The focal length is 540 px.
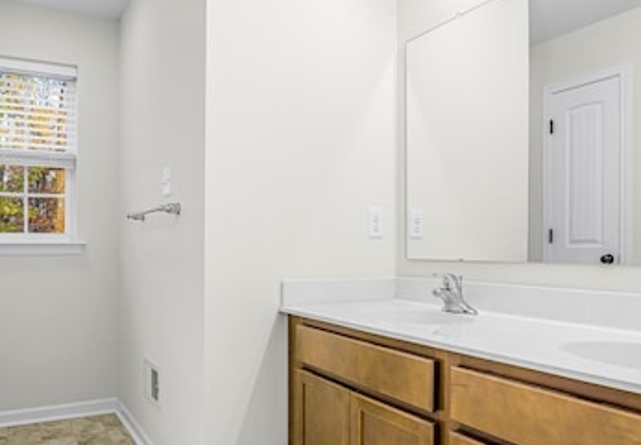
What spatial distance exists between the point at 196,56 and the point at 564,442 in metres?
1.73

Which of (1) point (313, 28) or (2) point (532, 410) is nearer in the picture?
(2) point (532, 410)

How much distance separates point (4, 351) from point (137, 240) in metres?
1.08

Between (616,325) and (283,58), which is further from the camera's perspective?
(283,58)

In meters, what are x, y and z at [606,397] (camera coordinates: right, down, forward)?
(0.53, 0.33, 1.06)

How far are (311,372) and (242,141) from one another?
889mm

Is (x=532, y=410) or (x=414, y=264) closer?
(x=532, y=410)

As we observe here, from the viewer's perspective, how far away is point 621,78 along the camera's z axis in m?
1.72

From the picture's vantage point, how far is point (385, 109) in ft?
7.89

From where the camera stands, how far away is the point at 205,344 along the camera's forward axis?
1927mm

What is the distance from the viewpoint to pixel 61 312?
3.12m

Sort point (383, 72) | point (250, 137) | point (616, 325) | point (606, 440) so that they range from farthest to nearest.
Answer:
point (383, 72)
point (250, 137)
point (616, 325)
point (606, 440)

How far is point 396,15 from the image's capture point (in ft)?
8.11

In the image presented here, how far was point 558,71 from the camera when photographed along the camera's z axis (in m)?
1.89

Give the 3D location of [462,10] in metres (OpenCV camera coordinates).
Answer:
(0.52, -0.79, 2.20)

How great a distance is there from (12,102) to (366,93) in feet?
7.05

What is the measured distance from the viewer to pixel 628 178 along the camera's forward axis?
1690 mm

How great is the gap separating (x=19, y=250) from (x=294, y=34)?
2.06m

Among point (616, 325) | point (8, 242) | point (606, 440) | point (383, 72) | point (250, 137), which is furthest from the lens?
point (8, 242)

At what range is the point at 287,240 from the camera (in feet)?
6.95

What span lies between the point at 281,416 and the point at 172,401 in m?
0.51

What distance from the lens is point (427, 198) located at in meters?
2.30

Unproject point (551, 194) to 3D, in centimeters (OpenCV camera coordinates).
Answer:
(74, -8, 188)
